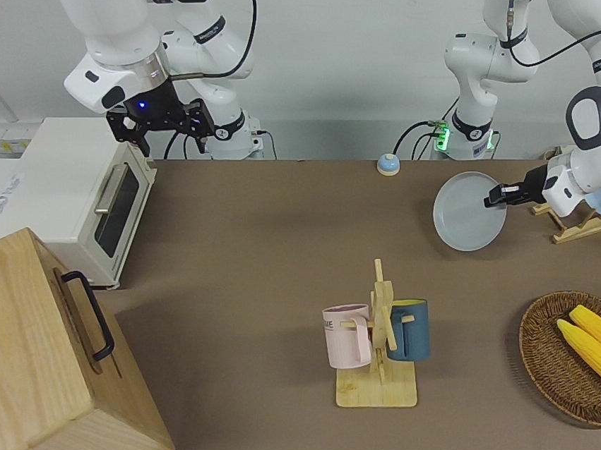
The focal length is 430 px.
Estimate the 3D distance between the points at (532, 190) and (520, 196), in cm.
4.0
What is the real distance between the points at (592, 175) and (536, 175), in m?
0.11
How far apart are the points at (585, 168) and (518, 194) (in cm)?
14.4
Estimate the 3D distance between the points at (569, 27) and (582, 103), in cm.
16.4
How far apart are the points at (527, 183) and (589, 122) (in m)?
0.16
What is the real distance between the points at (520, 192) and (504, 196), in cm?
3.3
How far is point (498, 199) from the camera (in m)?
0.91
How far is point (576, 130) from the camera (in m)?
0.77
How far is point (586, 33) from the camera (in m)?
0.81
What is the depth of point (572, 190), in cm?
80.5
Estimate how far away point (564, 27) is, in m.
0.82
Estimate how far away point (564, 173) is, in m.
0.80
